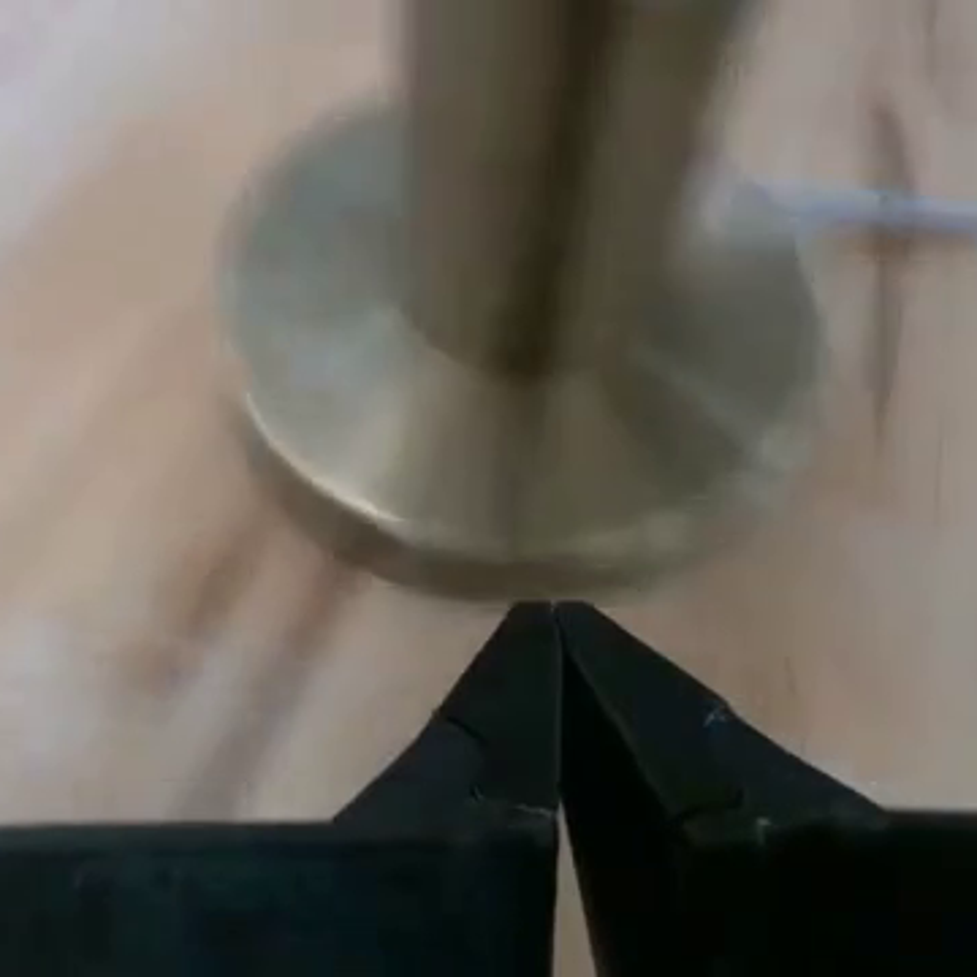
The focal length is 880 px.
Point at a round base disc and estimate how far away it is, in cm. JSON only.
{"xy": [508, 487], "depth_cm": 12.9}
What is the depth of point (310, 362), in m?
0.136
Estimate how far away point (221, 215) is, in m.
0.166
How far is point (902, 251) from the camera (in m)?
0.173
